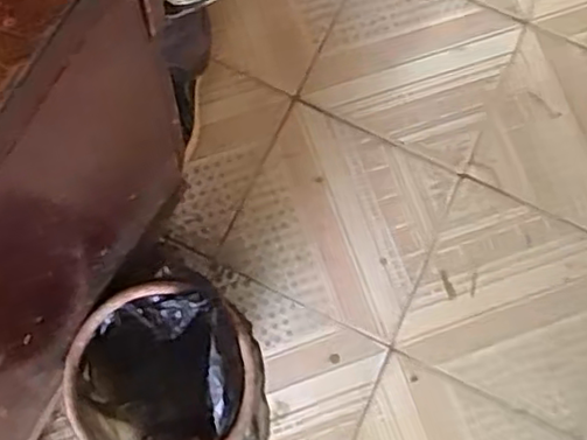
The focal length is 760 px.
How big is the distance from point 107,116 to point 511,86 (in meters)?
0.701

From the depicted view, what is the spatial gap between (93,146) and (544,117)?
2.371 ft

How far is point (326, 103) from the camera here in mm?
1201

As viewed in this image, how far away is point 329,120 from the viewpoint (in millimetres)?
1195

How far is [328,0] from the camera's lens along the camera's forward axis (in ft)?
4.023

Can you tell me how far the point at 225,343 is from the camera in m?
0.910

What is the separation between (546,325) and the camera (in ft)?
3.795

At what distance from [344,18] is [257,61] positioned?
16.7cm

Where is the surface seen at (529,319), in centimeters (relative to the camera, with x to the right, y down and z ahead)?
(33.6, 13.8, 115.8)

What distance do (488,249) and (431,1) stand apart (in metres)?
0.399

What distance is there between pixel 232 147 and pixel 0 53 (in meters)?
0.795

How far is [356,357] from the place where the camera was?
114.6cm

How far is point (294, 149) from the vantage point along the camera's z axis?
118.3 centimetres

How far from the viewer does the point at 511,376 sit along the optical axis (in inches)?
45.34

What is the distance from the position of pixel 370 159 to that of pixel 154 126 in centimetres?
48.1

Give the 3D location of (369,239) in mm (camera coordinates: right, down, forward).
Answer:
(110, 25, 1168)

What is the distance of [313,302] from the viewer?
1.146m

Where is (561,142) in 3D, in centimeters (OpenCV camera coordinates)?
(39.9, -12.1, 118.2)
